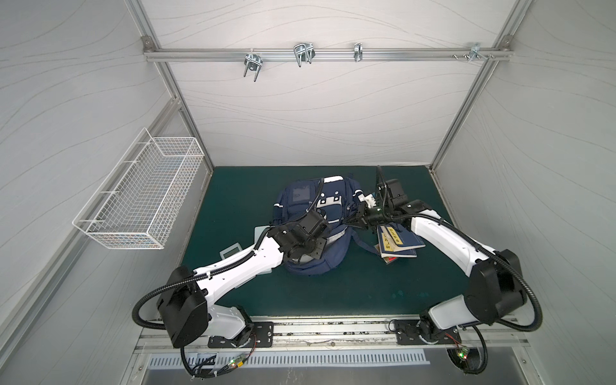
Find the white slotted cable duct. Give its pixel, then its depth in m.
(414, 355), 0.725 m
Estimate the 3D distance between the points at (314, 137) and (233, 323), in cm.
82.1
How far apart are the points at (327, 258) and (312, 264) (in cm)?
5.7
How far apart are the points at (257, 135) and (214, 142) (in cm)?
22.3
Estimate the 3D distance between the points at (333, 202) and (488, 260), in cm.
57.6
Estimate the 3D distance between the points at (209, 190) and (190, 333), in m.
0.840
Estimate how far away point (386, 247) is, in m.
0.909
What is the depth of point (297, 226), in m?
0.616
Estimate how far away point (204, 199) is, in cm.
112.3
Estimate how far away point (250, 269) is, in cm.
48.1
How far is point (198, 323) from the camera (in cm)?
42.2
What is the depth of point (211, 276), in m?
0.440
